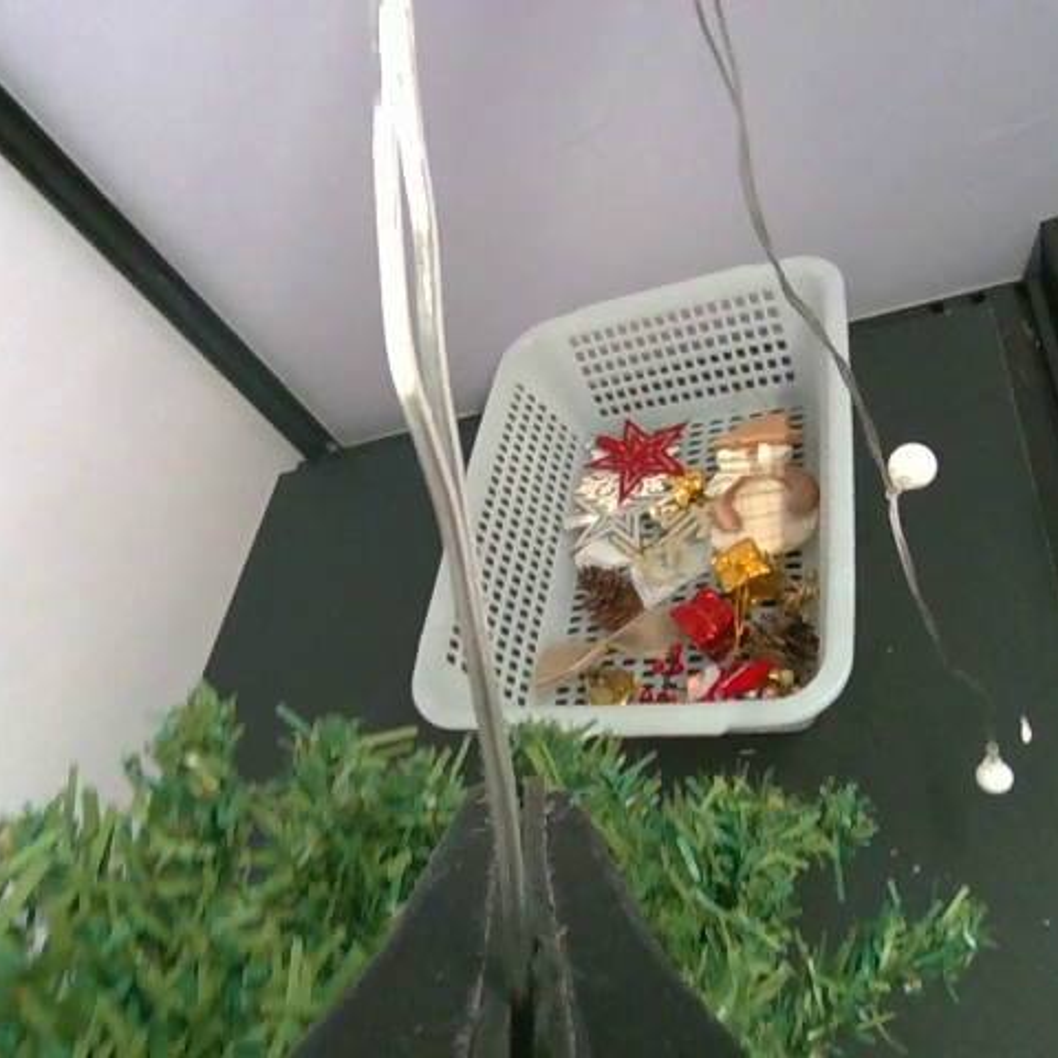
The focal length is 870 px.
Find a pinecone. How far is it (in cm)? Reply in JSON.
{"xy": [611, 596], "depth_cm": 60.0}
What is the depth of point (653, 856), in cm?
21.2
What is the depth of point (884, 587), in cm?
55.2
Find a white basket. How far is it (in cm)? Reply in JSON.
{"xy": [713, 351], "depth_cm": 66.7}
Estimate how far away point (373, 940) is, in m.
0.17
